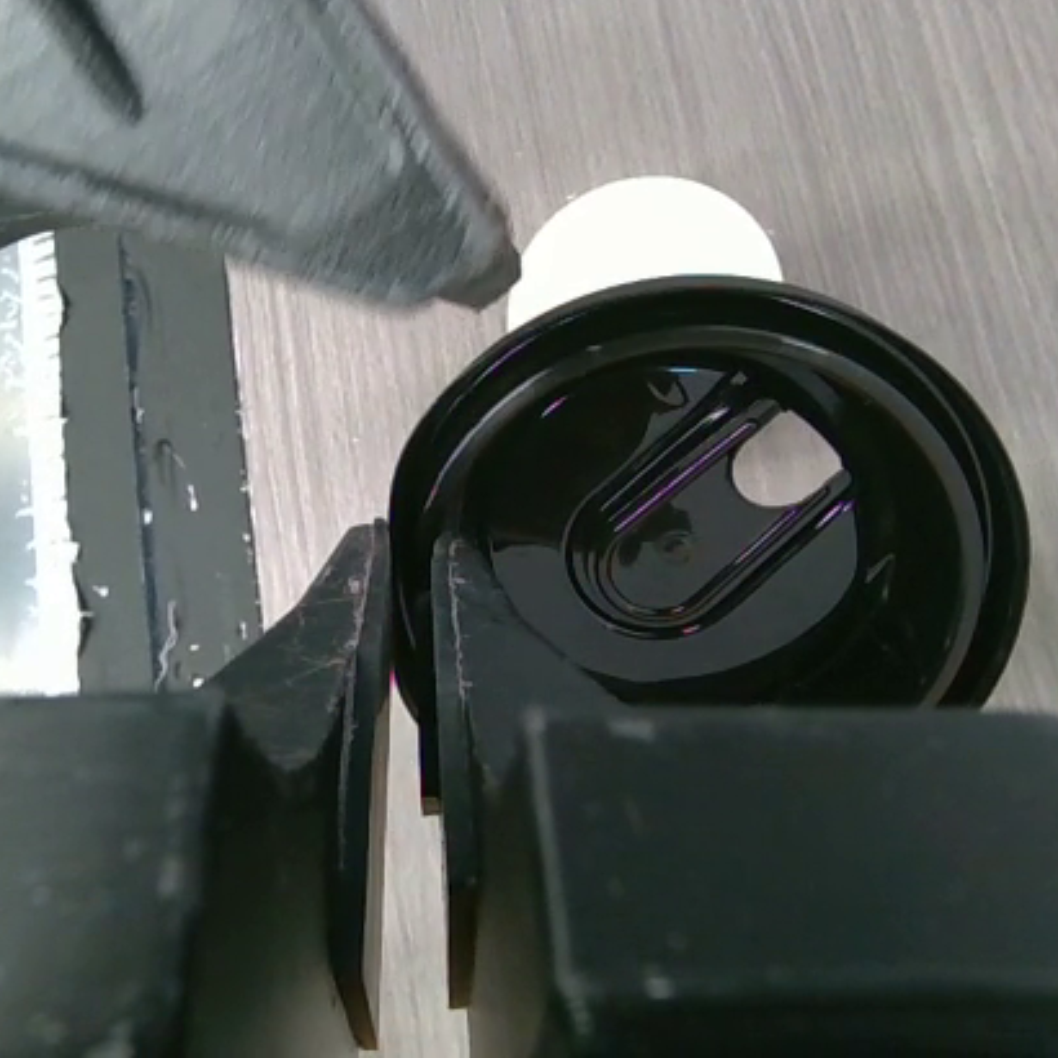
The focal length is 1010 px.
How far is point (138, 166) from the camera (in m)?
0.095
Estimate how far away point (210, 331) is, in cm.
49.9
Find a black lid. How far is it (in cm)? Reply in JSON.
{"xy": [576, 452], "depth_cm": 15.2}
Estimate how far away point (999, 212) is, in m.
0.376
